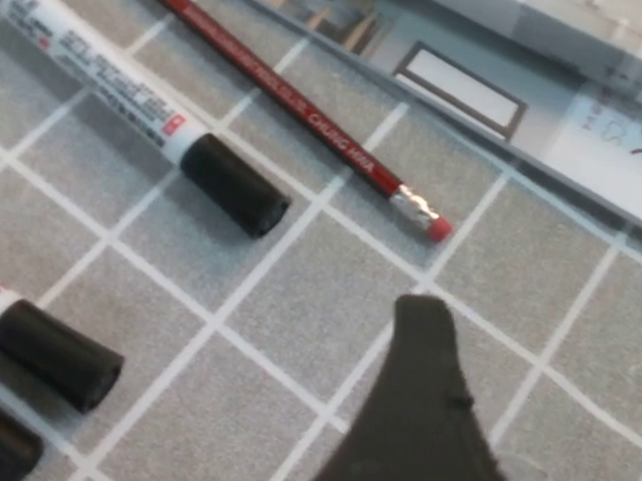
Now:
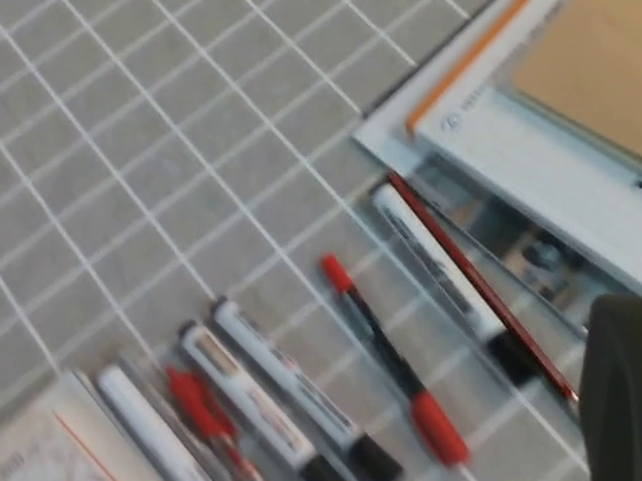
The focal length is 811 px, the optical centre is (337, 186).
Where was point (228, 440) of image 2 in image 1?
out of view
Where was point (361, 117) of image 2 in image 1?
out of view
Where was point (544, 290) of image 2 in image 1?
[327, 27]
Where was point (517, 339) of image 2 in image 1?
[294, 102]
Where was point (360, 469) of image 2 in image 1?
[20, 378]
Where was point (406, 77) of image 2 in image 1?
out of view
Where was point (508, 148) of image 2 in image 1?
out of view
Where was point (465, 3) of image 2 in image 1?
out of view
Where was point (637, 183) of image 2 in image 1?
out of view
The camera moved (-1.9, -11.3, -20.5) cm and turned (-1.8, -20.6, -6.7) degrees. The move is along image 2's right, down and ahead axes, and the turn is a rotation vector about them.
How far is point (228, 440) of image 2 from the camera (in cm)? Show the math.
In image 1: out of view, so can't triangulate
Depth by eye ≈ 44.0 cm
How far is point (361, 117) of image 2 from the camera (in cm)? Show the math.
In image 1: out of view, so can't triangulate
Depth by eye ≈ 51.5 cm
